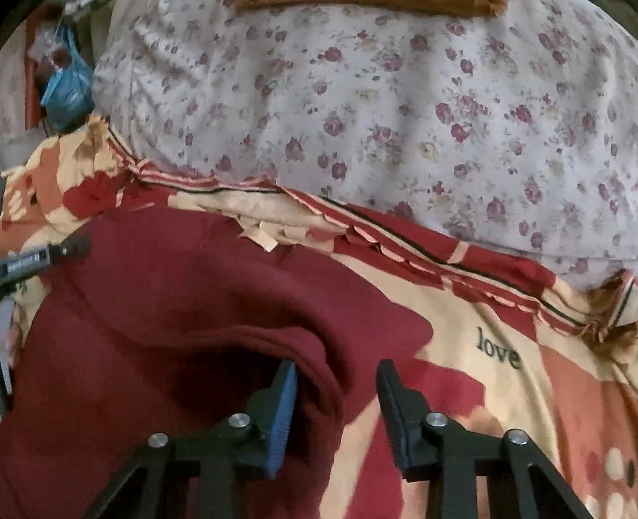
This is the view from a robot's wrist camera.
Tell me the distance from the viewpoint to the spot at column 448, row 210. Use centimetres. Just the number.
29.5
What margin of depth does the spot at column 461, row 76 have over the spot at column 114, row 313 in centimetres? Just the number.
6.6
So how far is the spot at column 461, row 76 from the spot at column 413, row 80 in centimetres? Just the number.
6.2
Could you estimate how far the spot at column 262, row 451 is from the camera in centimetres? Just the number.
6.1
